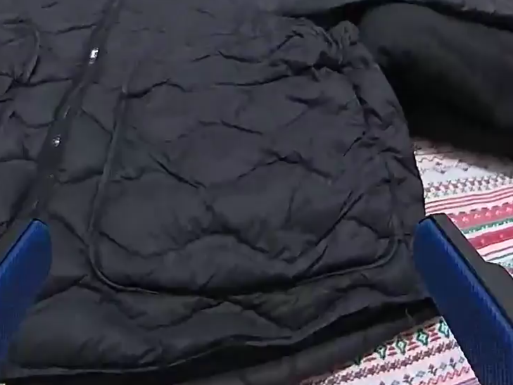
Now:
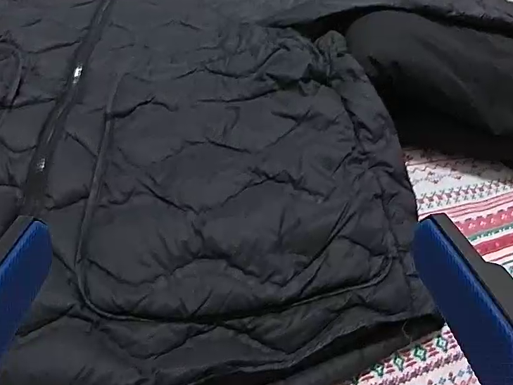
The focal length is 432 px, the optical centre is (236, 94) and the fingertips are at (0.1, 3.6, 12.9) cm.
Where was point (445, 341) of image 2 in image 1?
[447, 328]
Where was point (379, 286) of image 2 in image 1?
[384, 268]
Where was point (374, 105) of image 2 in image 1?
[385, 93]
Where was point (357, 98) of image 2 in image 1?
[368, 86]
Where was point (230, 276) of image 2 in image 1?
[239, 251]
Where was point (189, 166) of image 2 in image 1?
[202, 145]
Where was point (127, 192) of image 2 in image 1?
[141, 168]
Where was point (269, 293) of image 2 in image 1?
[277, 270]
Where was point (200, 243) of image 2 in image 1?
[211, 218]
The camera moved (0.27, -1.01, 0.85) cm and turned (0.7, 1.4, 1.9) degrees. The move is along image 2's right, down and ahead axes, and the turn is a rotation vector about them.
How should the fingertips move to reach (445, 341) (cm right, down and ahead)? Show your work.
Same point in image 1: (447, 328)
Lens distortion: too large to triangulate
Depth by eye: about 24.9 cm
Right of the camera: about 15.2 cm
Down from the camera: about 17.9 cm
From the fingertips = (right, down, depth) - fingertips = (15.2, 17.9, 24.9) - (0.1, 3.6, 12.9) = (15.1, 14.3, 12.0) cm
Is that point where the fingertips would close? no
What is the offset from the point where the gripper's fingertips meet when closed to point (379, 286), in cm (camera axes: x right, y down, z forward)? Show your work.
Same point in image 1: (384, 268)
Lens distortion: too large to triangulate
Depth by eye: about 25.4 cm
Right of the camera: about 9.4 cm
Down from the camera: about 12.7 cm
From the fingertips = (right, down, depth) - fingertips = (9.4, 12.7, 25.4) - (0.1, 3.6, 12.9) = (9.3, 9.1, 12.5) cm
Is that point where the fingertips would close? no
